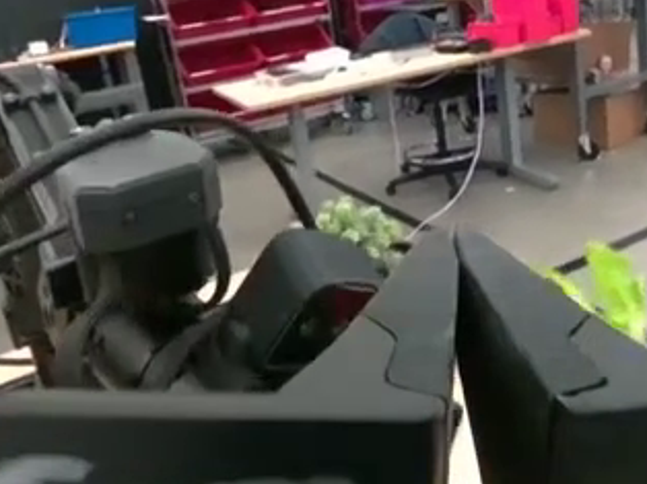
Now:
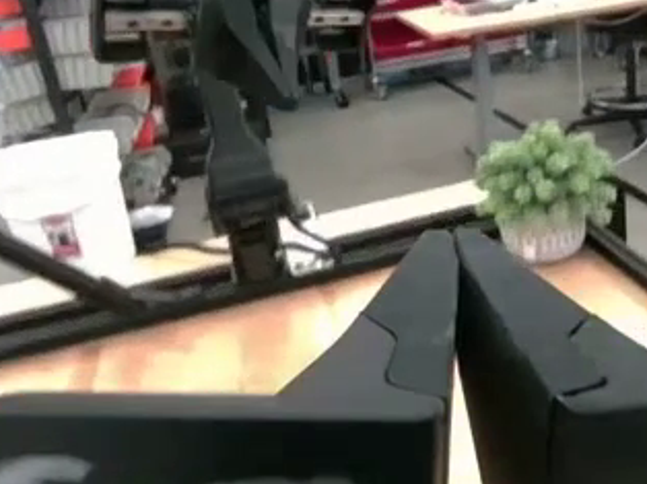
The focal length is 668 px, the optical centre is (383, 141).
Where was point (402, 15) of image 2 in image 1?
[219, 88]
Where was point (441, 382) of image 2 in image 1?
on the gripper
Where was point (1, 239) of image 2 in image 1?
out of view
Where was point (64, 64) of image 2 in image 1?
out of view
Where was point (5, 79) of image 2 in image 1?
out of view
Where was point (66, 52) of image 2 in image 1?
out of view
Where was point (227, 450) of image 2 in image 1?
on the gripper
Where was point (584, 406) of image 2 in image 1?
on the gripper
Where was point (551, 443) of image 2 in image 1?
on the gripper
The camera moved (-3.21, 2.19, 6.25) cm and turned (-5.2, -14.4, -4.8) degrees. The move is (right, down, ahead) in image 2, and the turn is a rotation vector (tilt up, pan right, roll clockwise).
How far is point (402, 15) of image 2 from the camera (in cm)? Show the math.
Match in image 1: (219, 88)
Lens distortion: small
Corrected for the turn = (219, 88) rotated by (5.2, 14.4, 4.8) degrees = (396, 22)
Shift in y = 22 − 15 = 7 px, too small to triangulate
Depth by eye ≈ 305.7 cm
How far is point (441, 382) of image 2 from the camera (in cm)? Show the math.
Match in image 1: it moves with the camera, so can't triangulate
Depth by eye ≈ 6.0 cm
